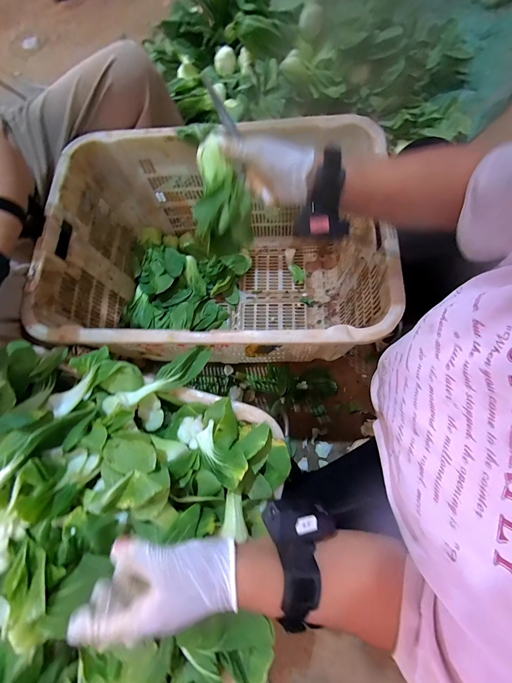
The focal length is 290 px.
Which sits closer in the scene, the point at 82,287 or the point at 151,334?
the point at 151,334

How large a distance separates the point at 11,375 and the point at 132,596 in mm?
354

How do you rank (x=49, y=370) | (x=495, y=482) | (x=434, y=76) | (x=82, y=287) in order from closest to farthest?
(x=495, y=482) < (x=49, y=370) < (x=82, y=287) < (x=434, y=76)

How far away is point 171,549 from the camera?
259mm

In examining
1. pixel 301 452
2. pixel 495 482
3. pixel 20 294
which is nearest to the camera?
pixel 495 482

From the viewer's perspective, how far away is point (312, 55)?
0.763m

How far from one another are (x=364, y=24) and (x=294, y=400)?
0.980 m

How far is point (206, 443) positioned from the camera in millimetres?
425

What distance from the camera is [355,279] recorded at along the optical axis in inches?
27.20

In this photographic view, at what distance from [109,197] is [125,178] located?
7.2 centimetres

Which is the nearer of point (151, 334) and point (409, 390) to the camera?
point (409, 390)

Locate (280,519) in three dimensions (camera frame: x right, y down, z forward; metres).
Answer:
(0.023, 0.166, 0.270)

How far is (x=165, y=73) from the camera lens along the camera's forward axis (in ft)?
3.056

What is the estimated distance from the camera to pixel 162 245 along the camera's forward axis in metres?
0.845

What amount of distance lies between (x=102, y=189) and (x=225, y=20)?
657 mm

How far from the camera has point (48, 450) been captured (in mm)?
389

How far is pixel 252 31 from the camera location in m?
0.690

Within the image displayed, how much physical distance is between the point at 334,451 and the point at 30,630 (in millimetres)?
620

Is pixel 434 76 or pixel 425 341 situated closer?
pixel 425 341

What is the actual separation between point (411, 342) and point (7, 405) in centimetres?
53.6

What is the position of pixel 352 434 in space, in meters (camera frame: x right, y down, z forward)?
(0.249, 0.240, 0.750)

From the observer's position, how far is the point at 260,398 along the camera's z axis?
0.808 metres

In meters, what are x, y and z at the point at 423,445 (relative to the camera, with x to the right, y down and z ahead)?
(0.148, 0.092, 0.255)
